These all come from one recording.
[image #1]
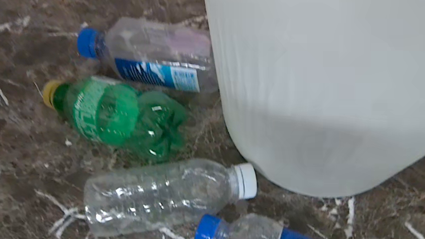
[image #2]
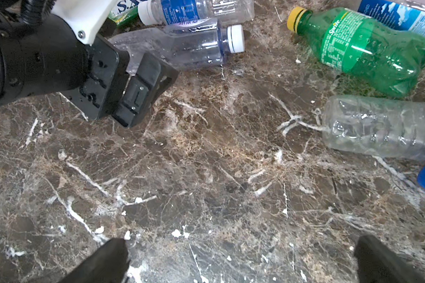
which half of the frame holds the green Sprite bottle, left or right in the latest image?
right

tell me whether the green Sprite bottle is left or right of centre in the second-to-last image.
left

